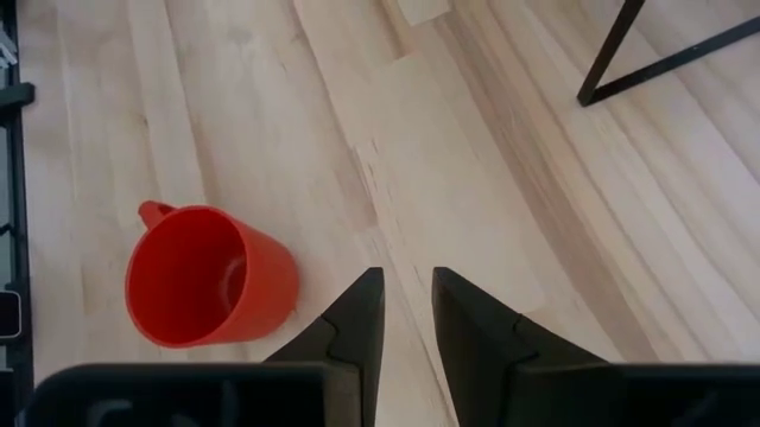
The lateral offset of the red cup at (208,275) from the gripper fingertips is 14.3 cm to the left.
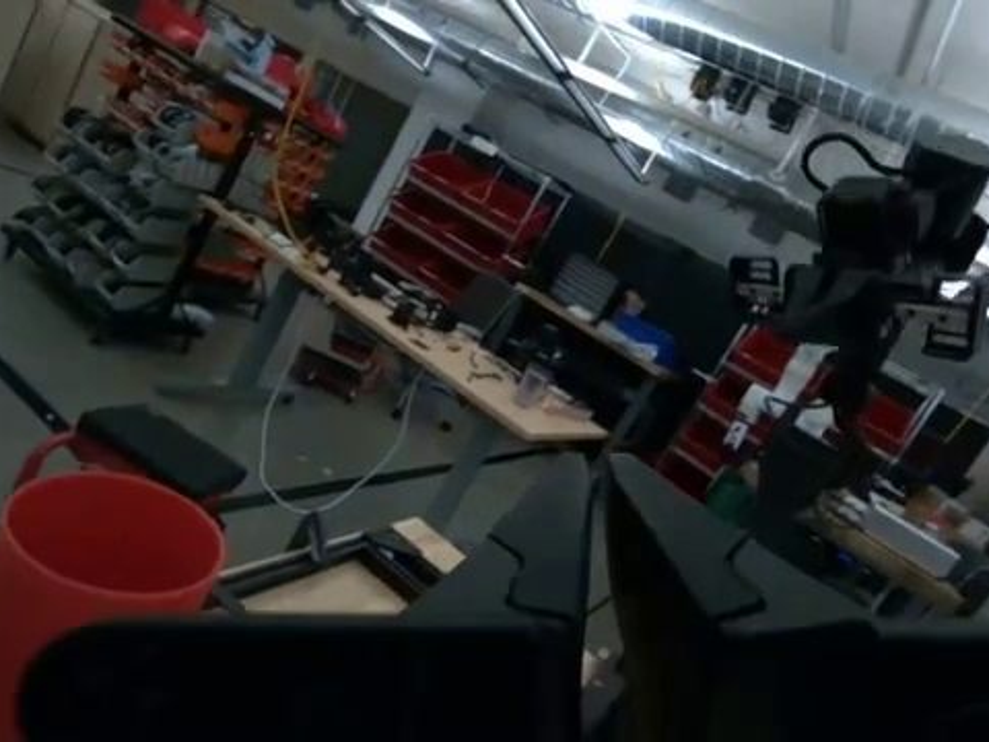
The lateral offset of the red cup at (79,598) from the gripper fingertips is 18.4 cm to the left.
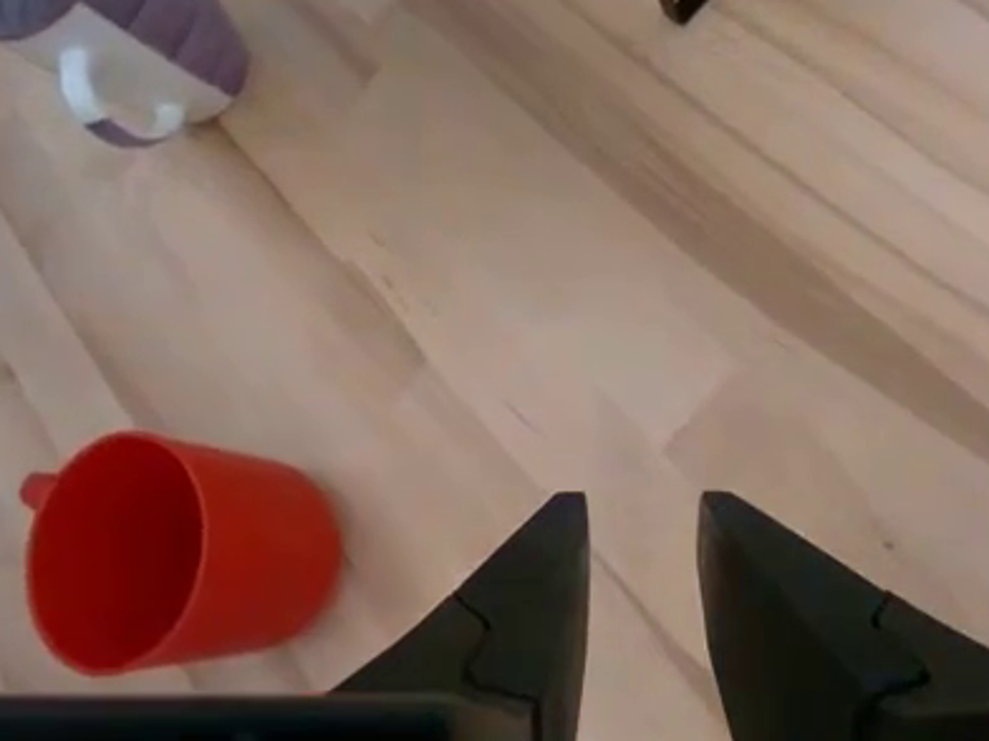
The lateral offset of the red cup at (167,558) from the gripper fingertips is 18.7 cm to the left.
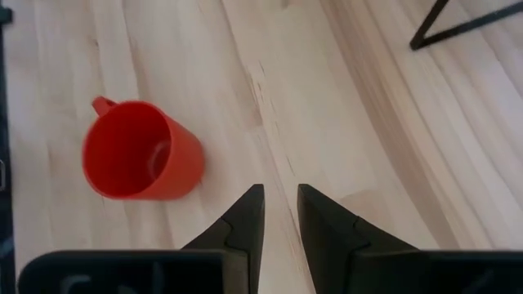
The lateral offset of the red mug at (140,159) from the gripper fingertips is 14.2 cm to the left.
